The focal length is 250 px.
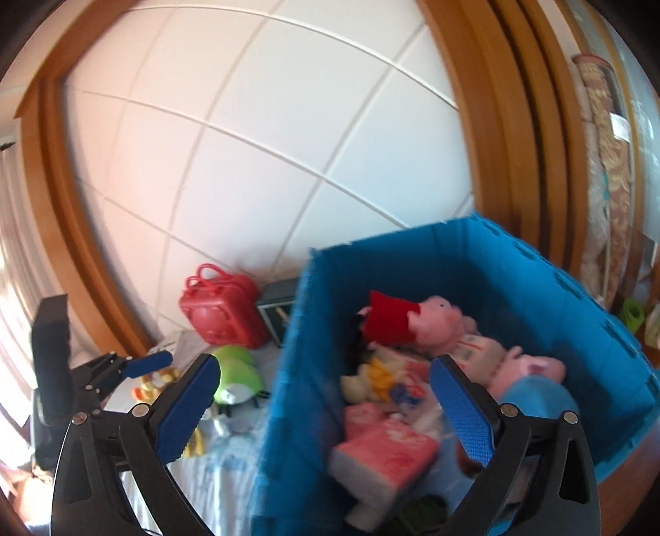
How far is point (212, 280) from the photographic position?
0.768 metres

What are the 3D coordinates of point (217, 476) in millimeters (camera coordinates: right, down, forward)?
(-242, 438, 407)

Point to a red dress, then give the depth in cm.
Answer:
(406,320), 44.8 cm

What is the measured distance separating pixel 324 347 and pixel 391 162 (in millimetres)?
557

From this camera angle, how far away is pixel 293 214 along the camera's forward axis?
755mm

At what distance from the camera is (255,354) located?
0.764m

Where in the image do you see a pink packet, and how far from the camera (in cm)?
(384,450), 22.5 cm

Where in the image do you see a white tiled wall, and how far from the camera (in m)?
(248, 124), 0.624 m

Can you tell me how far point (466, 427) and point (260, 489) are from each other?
0.161m

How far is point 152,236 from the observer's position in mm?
803

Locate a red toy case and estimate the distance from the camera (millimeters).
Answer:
[223, 316], 689 millimeters

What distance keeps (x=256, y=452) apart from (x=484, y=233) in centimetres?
69.0

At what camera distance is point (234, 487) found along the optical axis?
0.378 metres

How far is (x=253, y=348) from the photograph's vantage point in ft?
2.468

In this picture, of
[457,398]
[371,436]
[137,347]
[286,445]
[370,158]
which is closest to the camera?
[457,398]

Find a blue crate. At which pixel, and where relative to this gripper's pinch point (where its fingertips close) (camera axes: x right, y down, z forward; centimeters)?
(536, 264), offset (32.7, -6.2, 16.4)

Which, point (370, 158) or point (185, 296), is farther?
point (185, 296)

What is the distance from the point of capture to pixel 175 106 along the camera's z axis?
0.580 meters

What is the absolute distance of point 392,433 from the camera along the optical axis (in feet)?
0.830

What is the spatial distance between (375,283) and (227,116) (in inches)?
25.76

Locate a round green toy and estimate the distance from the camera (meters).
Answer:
(235, 373), 0.575 meters

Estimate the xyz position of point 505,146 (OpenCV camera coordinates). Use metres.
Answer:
(0.499, -0.372, 0.497)

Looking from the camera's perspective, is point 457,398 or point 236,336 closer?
point 457,398
